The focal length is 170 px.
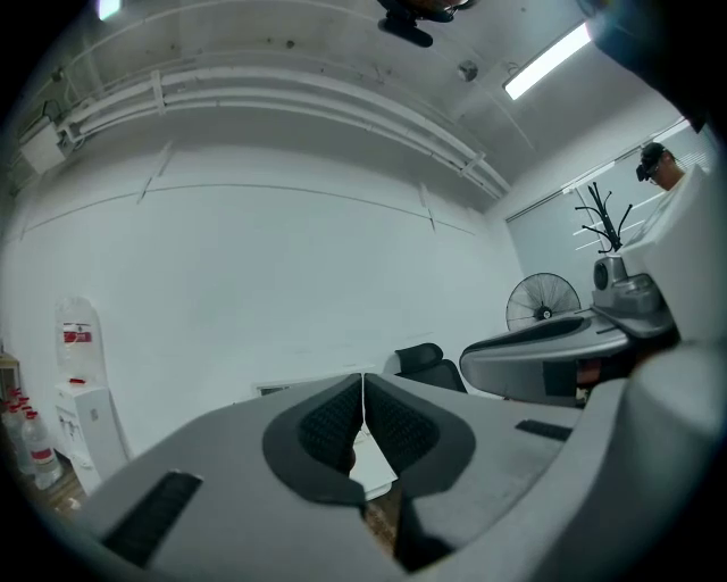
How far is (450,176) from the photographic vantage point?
2089mm

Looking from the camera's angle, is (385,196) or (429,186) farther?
(429,186)

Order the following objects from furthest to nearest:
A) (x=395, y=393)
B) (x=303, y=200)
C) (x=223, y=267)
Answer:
(x=303, y=200)
(x=223, y=267)
(x=395, y=393)

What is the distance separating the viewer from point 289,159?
1125 mm

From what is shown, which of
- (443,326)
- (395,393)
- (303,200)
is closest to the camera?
(395,393)

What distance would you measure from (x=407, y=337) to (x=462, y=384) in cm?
49.6

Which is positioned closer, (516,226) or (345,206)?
(345,206)

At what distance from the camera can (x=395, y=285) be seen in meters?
1.211

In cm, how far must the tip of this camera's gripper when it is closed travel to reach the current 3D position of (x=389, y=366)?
103.7

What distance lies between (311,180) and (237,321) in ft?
3.651

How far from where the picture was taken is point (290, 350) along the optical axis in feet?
2.750

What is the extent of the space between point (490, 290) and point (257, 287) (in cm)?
228.5

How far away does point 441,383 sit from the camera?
37.20 inches

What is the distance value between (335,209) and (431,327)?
1.139 m

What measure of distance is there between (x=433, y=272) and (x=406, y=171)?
1228 millimetres

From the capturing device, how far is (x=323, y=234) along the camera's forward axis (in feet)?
3.557

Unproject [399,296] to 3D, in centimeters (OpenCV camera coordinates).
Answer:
(26.4, 3.6, 120.0)

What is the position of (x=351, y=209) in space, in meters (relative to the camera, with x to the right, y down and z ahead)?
(-0.080, -0.620, 1.229)

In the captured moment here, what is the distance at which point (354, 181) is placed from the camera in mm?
1327

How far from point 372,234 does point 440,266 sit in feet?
2.296

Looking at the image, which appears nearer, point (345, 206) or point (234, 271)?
point (234, 271)

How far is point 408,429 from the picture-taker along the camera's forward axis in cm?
6.2

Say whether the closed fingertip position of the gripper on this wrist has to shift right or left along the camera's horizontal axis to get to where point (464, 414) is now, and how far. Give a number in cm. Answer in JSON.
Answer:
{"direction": "right", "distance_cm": 3.0}

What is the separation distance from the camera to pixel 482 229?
2.080 meters

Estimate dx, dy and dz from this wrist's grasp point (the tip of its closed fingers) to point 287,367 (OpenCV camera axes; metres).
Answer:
(-0.395, 0.348, 0.702)

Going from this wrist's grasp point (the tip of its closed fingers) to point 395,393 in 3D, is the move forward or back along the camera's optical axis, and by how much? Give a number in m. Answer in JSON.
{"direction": "back", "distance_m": 0.033}

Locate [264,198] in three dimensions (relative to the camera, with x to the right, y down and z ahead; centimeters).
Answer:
(-65.6, -62.2, 97.6)
